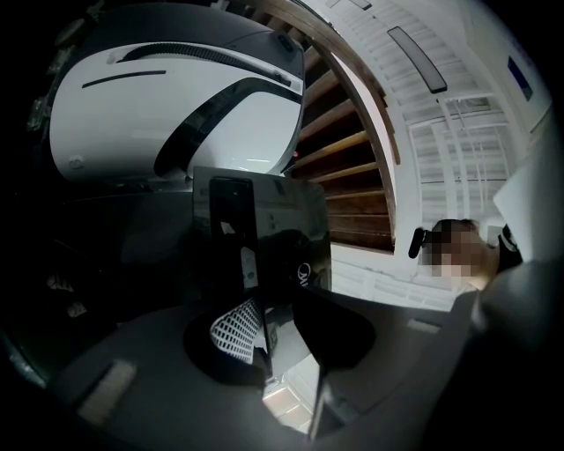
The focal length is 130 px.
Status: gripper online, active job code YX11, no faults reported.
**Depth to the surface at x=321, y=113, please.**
99.1 centimeters

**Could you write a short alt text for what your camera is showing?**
A fisheye view of a white and black rounded machine beside wooden stairs, with a person at the right whose face is pixelated.

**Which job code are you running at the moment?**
YX11

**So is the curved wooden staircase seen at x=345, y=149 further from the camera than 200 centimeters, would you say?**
no

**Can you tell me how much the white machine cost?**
No, a photo can't show its price.

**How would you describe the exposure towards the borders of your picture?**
Very dark, almost black

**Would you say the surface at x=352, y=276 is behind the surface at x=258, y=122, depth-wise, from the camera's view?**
yes

